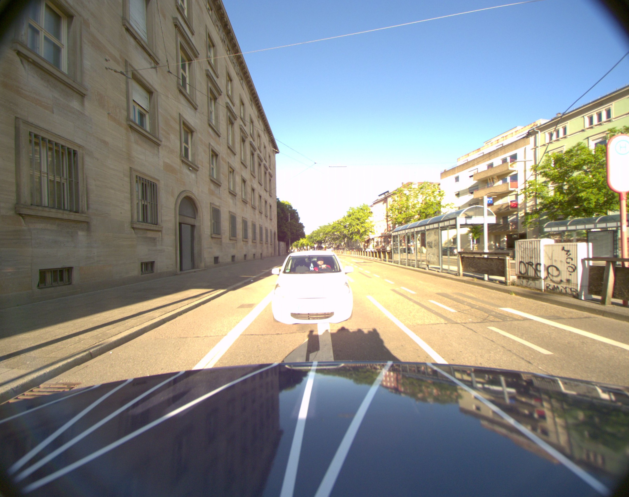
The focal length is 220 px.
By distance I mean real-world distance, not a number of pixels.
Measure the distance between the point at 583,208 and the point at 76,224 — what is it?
35.0 metres

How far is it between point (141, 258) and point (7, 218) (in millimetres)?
4167

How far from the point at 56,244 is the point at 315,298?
25.7 feet

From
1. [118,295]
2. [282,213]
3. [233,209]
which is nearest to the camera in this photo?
[118,295]

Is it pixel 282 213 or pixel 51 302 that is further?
pixel 282 213

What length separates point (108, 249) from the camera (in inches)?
311

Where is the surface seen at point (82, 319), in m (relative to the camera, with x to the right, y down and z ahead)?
(-5.34, 1.58, 5.05)

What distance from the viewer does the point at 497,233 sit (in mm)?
32925

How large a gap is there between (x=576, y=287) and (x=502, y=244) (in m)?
34.3

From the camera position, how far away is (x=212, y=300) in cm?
730

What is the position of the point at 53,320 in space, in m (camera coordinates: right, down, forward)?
(-5.94, 1.57, 5.00)

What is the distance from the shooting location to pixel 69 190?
6.80 meters

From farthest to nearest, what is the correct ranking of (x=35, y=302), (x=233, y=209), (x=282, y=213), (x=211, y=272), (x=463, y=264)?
(x=282, y=213), (x=233, y=209), (x=211, y=272), (x=463, y=264), (x=35, y=302)

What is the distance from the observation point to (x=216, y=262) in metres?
16.6

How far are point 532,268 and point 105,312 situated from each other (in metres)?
11.7

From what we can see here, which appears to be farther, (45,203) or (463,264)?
(463,264)

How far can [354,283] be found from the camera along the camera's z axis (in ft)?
33.4

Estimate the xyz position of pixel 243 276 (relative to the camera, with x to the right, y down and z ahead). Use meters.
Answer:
(-4.33, 1.49, 13.24)

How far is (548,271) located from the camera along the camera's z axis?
19.3ft

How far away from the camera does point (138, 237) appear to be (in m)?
9.23

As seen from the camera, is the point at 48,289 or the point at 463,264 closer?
the point at 48,289

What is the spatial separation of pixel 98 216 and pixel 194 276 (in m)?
5.42

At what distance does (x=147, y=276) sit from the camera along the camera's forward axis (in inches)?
386
